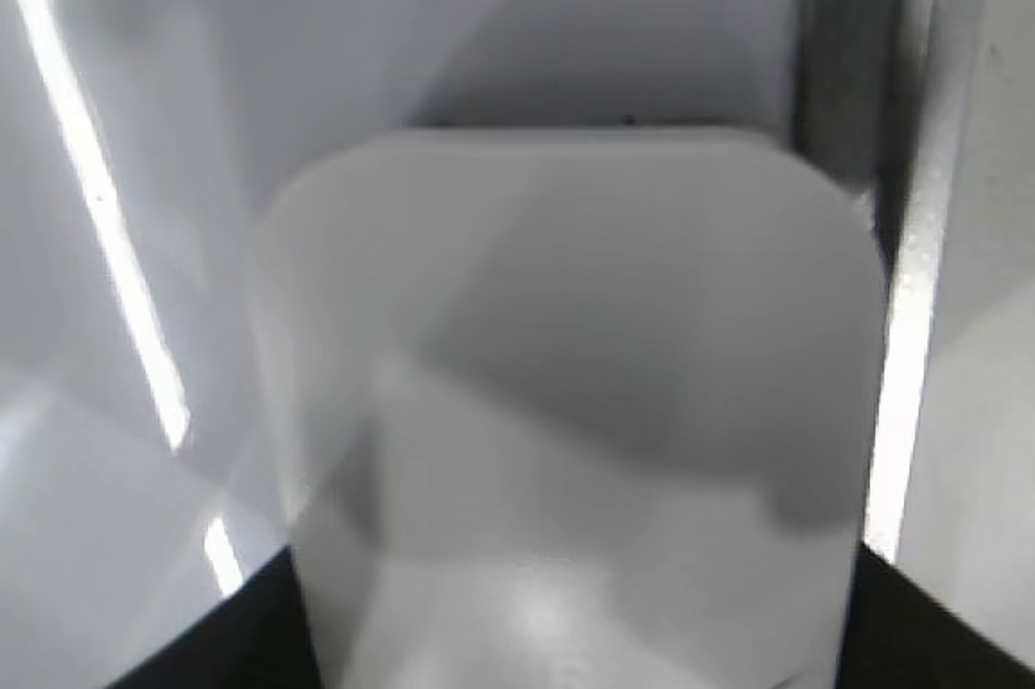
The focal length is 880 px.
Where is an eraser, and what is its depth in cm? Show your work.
Location: (574, 485)
Edges: (320, 496), (861, 496)
Apparent size = 861 - 320 = 541 px
Real size ~ 5.7 cm
Depth = focal length * real size / apparent size = 880 * 5.7 / 541 = 9.3 cm
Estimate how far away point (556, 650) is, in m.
0.10
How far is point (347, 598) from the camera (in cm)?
10.0
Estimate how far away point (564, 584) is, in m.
0.10
